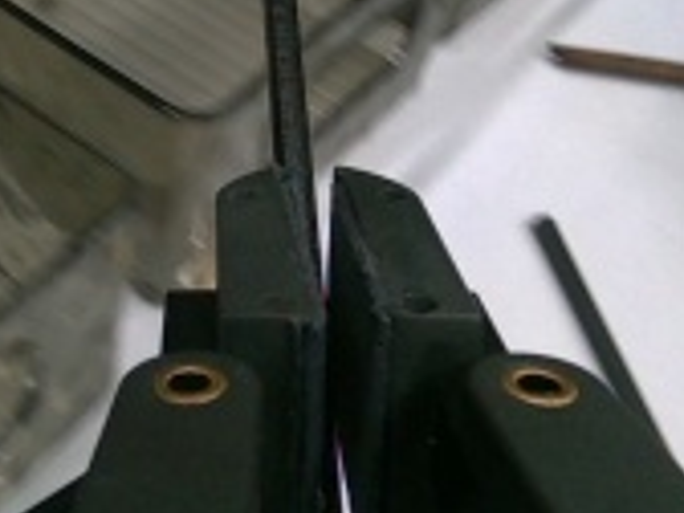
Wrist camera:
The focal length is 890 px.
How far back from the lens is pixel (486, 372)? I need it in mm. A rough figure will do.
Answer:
75
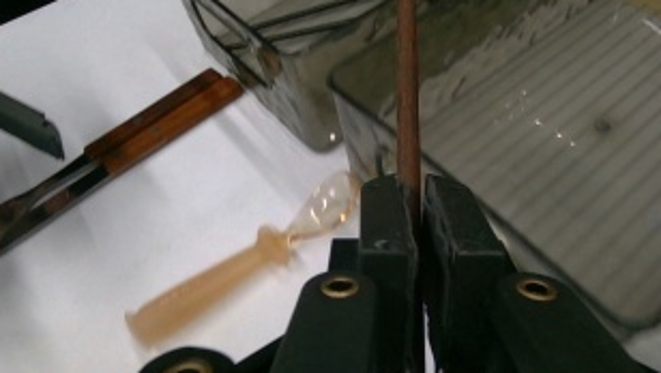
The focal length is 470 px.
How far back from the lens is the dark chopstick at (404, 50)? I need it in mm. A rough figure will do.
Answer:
134
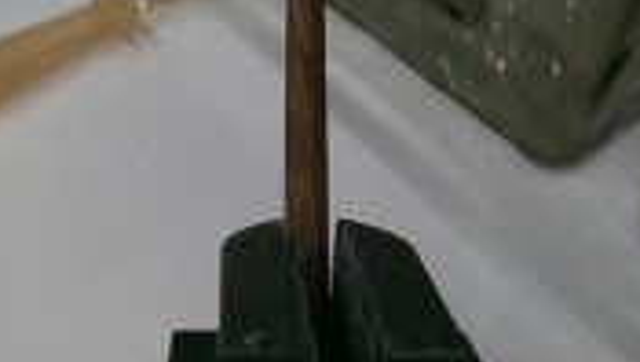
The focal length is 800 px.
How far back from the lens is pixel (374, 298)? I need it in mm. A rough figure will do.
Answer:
83
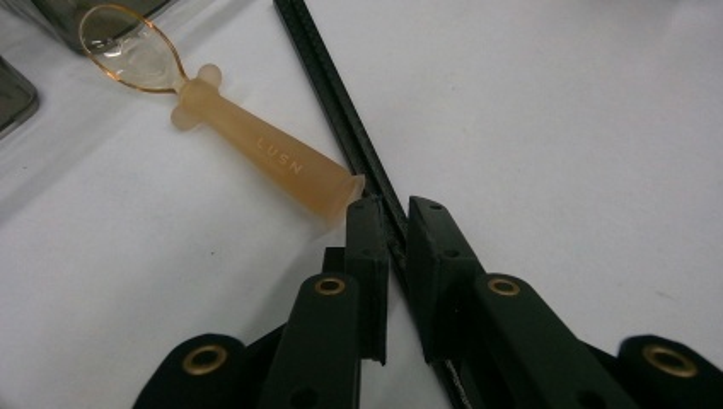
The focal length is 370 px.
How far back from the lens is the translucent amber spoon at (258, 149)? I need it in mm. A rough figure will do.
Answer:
128
